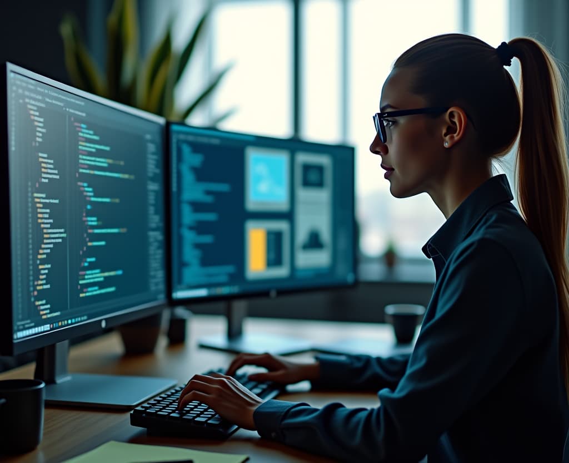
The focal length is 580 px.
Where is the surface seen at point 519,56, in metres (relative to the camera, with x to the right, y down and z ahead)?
(0.36, -0.27, 0.89)

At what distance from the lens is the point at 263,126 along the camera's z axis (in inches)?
123

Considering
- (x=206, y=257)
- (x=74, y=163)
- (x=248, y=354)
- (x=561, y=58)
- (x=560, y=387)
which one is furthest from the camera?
(x=561, y=58)

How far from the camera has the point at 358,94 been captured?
3051 millimetres

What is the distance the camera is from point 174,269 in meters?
1.28

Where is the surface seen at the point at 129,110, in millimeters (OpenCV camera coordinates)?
(-300, -233, 1122)

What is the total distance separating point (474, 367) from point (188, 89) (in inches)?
109

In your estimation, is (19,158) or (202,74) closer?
(19,158)

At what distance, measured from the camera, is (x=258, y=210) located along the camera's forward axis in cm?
146

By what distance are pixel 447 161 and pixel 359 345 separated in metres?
0.74

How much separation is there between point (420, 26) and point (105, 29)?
160cm

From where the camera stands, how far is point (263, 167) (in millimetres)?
1456

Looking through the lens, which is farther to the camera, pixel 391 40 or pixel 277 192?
pixel 391 40

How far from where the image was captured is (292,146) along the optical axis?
4.95ft

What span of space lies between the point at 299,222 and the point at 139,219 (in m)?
0.51

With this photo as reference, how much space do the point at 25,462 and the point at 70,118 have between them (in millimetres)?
516

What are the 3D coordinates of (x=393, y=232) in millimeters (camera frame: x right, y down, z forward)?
(563, 4, 2998)

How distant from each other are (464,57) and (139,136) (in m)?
0.64

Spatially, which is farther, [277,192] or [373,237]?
[373,237]

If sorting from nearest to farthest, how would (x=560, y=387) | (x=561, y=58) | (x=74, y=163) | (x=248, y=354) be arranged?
(x=560, y=387) → (x=74, y=163) → (x=248, y=354) → (x=561, y=58)

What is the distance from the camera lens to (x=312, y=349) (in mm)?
1458

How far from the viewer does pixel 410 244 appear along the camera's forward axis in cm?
302

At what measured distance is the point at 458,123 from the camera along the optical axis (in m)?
0.83
